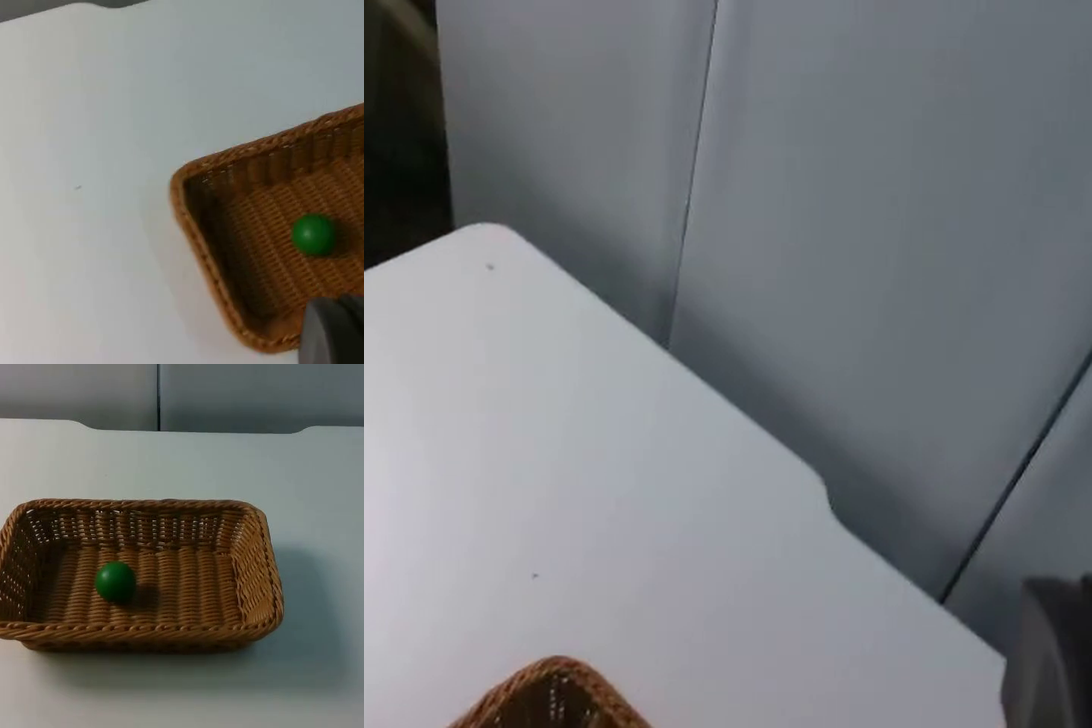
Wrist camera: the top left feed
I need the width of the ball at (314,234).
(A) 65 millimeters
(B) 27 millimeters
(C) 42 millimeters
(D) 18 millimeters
C
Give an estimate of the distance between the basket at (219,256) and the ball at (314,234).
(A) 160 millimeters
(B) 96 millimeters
B
